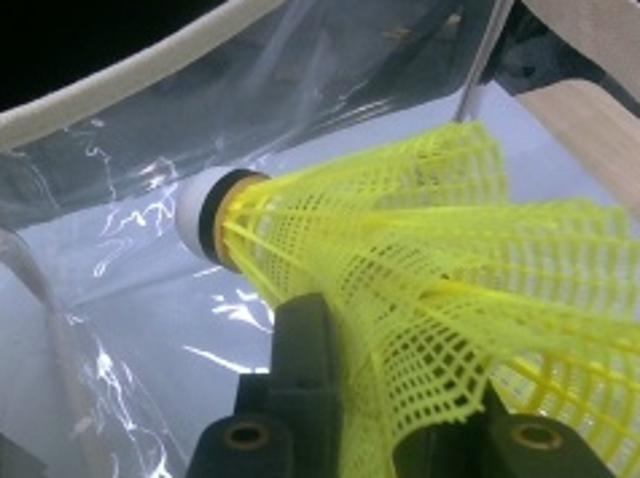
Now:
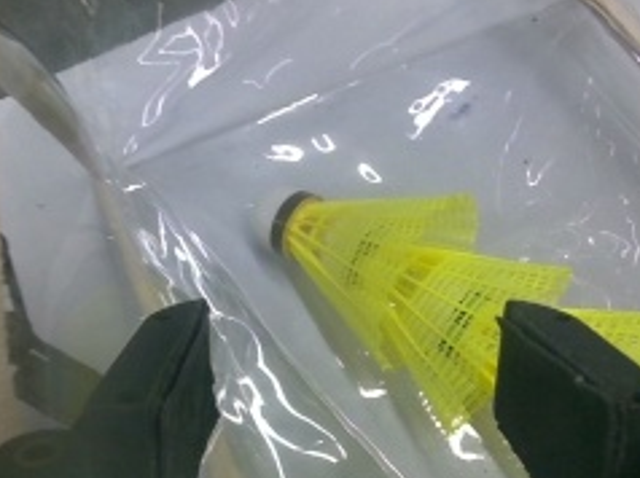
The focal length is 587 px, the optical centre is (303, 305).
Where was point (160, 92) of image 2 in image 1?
[110, 249]
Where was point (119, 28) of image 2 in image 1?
[84, 197]
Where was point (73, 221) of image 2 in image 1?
[26, 345]
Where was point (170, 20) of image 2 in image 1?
[125, 194]
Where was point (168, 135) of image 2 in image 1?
[112, 282]
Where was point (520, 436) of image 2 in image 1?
on the gripper
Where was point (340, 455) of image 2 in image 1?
out of view
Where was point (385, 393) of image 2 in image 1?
out of view
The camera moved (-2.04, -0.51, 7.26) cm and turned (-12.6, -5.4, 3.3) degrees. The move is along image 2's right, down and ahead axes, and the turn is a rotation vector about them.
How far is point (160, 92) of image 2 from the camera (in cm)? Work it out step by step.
Same point in image 1: (110, 249)
Lens distortion: small
Without the rotation = (110, 249) rotated by (12.6, 5.4, -3.3) degrees = (156, 127)
Disparity in y = 127 − 92 = 35 px
Pixels from centre = 127 − 305 = -178 px
Depth = (focal length × move down − pixels from centre × move ahead) ÷ disparity = (587 × (-0.51) − (-178) × 7.26) ÷ 35 = (-299.37 − (-1292.28)) ÷ 35 = 992.91 ÷ 35 = 28.4 cm
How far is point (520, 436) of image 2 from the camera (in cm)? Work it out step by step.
Same point in image 1: it moves with the camera, so can't triangulate
Estimated depth ≈ 9.3 cm
